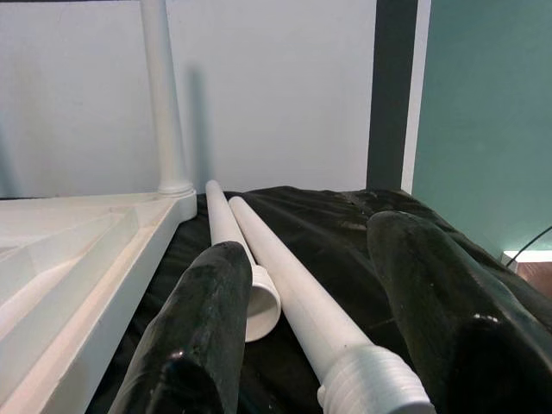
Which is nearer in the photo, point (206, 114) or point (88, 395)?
point (88, 395)

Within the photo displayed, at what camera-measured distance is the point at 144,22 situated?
0.427 metres

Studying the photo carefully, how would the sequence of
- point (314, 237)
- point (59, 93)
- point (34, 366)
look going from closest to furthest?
point (34, 366)
point (314, 237)
point (59, 93)

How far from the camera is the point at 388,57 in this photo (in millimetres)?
644

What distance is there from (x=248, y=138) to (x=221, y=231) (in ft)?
1.124

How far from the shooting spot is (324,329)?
0.631 feet

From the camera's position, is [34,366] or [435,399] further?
[34,366]

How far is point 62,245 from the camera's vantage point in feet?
1.199

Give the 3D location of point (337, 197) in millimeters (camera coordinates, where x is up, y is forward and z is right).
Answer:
(5, 558, 98)

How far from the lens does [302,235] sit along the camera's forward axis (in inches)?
16.13

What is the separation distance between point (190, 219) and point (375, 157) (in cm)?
39.0

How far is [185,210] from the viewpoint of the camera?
491 millimetres

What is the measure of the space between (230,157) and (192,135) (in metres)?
0.080

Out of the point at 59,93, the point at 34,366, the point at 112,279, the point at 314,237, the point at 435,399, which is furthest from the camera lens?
the point at 59,93

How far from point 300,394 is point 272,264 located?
11.4 centimetres

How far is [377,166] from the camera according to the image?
27.60 inches

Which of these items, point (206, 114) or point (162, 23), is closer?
point (162, 23)

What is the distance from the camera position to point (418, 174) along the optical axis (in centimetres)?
72.0

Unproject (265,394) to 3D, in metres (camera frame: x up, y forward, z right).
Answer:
(-0.104, 0.186, -0.006)

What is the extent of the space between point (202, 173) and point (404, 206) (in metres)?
0.374

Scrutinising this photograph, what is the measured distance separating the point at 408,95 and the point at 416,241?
66.3 centimetres

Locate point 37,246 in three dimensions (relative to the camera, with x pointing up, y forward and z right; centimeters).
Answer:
(-4.7, 35.4, -24.2)

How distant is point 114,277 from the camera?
0.277 m
